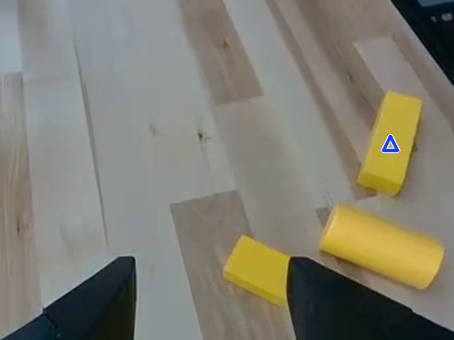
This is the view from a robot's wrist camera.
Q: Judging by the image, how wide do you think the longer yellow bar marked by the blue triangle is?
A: around 2.7 cm
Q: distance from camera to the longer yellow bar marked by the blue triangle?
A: around 28.9 cm
